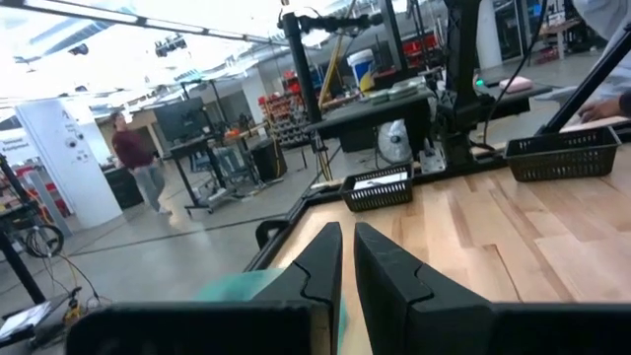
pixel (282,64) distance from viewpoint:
5.0 m.
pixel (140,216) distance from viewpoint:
4.9 m.
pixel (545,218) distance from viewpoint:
0.4 m.
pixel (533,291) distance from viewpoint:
0.3 m.
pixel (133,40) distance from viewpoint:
4.6 m.
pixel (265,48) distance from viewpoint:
5.0 m.
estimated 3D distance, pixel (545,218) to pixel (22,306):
4.0 m.
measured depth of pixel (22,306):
2.9 m.
